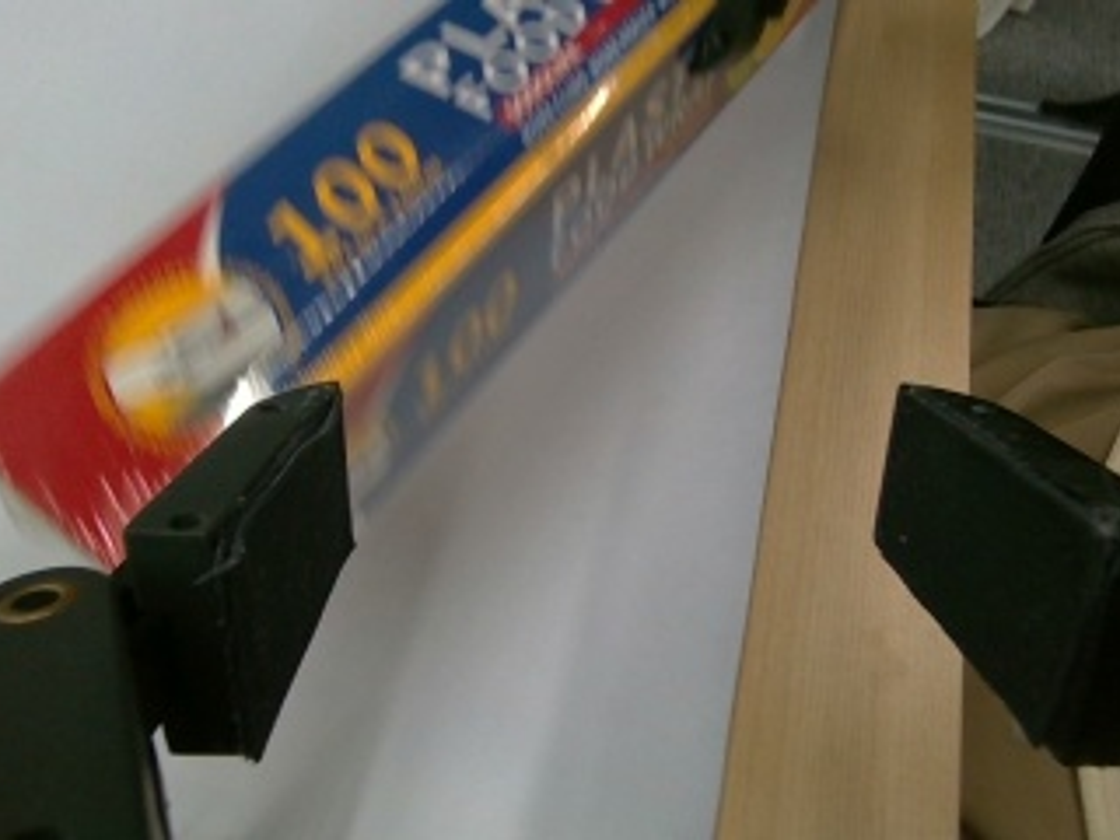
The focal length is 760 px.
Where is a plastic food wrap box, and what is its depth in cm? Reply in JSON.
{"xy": [362, 267], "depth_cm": 14.5}
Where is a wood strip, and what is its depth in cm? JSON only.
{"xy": [845, 726], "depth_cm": 23.9}
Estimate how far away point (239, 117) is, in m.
0.317
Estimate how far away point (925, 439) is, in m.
0.091
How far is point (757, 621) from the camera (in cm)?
25.1
